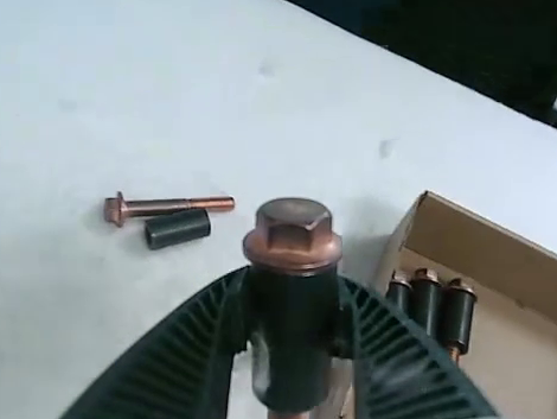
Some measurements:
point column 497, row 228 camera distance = 301 mm
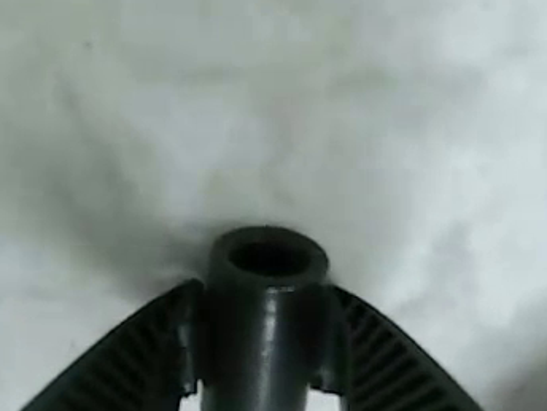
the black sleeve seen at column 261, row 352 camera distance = 121 mm
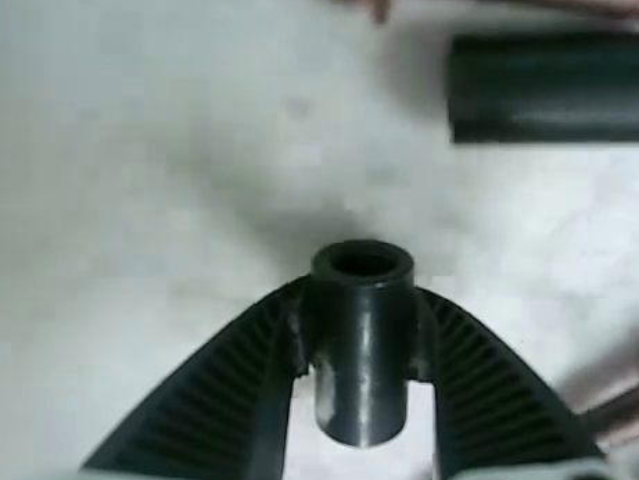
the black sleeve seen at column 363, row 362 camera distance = 112 mm
